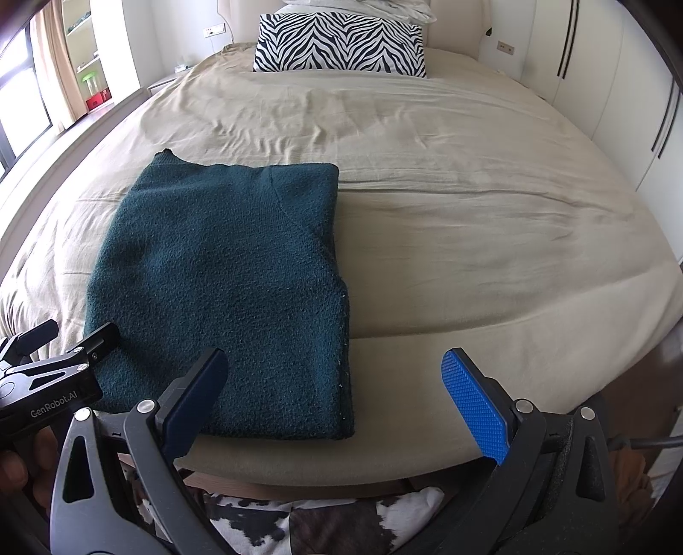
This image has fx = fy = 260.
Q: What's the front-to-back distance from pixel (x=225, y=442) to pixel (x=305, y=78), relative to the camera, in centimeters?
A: 43.1
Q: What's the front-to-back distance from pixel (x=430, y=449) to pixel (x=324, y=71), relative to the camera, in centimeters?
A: 48.8
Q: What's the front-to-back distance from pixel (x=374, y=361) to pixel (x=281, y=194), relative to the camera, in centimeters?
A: 4.4
